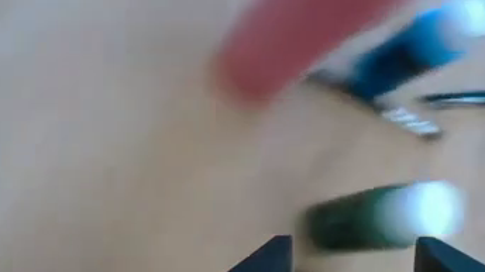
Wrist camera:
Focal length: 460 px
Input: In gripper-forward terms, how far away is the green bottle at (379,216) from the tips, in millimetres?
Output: 101mm
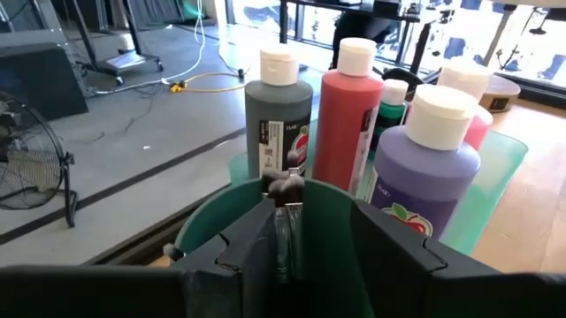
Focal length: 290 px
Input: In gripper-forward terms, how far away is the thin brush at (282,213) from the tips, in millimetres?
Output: 15mm
